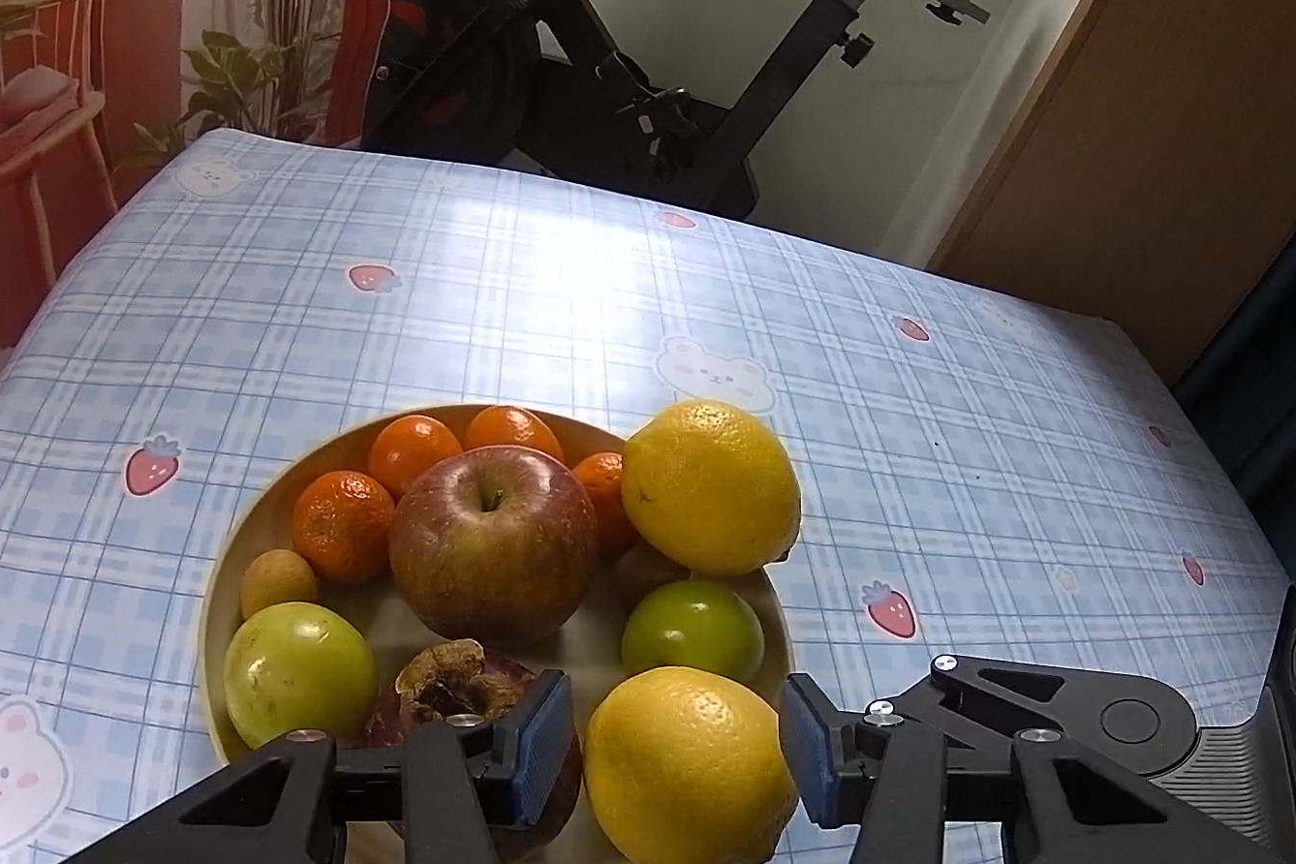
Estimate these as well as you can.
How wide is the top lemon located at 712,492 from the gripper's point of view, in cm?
6.2cm
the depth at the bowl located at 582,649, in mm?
249mm
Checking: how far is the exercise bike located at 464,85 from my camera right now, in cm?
98.5cm
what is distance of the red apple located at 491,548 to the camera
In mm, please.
195mm
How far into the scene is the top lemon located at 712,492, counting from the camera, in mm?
223mm
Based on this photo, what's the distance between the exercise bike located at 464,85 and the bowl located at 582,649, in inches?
42.8in
